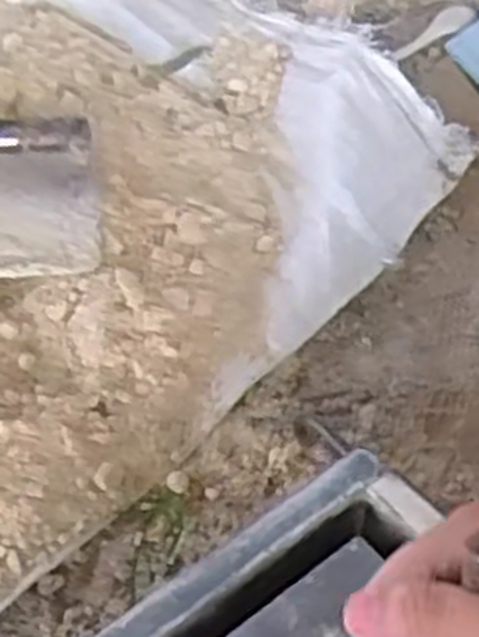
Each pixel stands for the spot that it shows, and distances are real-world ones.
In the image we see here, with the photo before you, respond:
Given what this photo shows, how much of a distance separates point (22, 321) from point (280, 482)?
0.214 m

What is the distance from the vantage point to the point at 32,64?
2.761 feet

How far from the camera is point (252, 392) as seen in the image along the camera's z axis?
0.705m

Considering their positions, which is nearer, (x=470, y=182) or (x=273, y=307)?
(x=273, y=307)

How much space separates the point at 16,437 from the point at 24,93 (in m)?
0.311

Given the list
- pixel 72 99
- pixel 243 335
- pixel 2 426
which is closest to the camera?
pixel 2 426

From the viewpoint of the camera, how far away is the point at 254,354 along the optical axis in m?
0.711

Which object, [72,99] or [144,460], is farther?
[72,99]

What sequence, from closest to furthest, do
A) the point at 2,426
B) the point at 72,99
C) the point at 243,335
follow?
the point at 2,426
the point at 243,335
the point at 72,99

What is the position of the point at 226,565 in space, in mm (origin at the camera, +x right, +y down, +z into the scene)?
(-7, 124, 498)

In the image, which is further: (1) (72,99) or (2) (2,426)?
(1) (72,99)

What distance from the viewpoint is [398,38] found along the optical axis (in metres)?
0.921

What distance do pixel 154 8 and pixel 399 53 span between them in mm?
217

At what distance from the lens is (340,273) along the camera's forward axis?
749mm

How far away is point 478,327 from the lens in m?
0.752

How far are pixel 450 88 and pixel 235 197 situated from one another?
23.1cm

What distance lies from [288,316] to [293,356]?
28 millimetres

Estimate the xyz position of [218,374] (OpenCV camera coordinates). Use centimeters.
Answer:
(-1.4, 4.0, 70.2)

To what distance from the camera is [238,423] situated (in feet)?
2.250

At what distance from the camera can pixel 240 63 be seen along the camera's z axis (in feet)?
2.924

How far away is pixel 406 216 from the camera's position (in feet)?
2.641

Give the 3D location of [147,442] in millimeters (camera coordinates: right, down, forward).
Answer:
(-61, 82, 670)

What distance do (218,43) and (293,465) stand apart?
1.380ft
